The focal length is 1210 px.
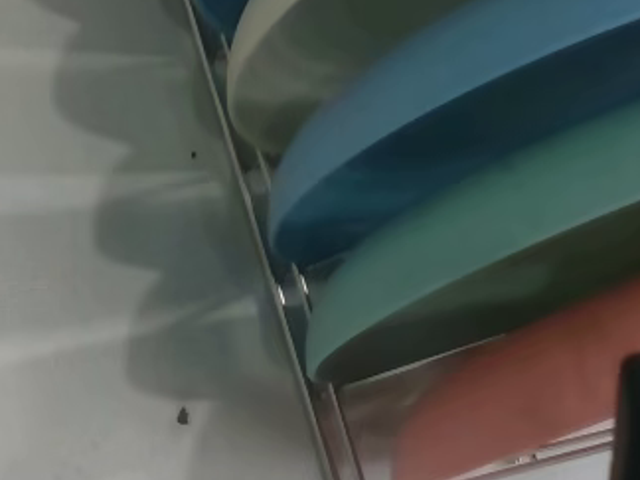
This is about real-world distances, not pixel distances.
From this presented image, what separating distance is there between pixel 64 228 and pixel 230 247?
47 mm

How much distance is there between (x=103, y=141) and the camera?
30.6 centimetres

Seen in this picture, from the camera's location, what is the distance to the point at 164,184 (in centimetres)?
31.4

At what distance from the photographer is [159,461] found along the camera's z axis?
11.60 inches

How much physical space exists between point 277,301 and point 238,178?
35 millimetres

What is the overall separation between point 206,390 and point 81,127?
72 millimetres

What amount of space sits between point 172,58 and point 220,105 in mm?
18

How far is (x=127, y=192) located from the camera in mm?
307

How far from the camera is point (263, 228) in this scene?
33.0 cm

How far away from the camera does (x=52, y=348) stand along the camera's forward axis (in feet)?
0.93

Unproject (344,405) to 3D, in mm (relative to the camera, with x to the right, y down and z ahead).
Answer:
(7, 45, 333)

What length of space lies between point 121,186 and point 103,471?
0.07 m

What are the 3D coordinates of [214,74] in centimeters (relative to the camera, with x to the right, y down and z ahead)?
(-2.9, -4.5, 33.2)

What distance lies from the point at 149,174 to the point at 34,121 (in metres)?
0.03

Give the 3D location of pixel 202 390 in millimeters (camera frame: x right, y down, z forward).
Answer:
(-29, 37, 307)

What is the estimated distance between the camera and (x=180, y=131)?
0.32m

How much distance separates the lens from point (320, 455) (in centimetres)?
32.5

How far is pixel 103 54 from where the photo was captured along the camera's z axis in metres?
0.31
